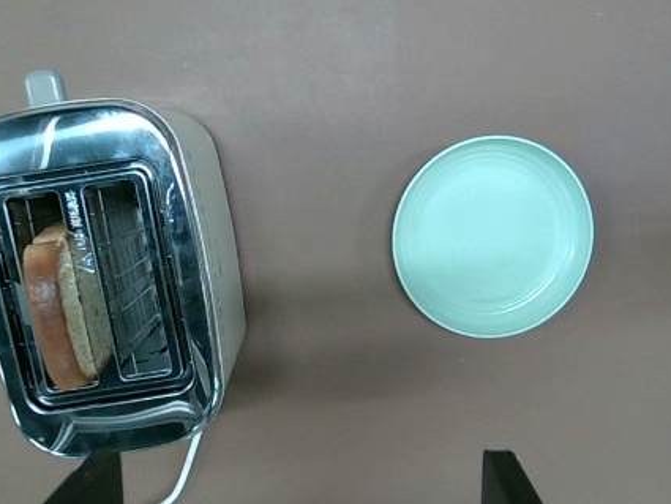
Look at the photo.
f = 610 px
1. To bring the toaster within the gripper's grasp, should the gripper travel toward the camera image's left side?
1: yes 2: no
1
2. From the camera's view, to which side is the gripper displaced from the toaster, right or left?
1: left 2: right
2
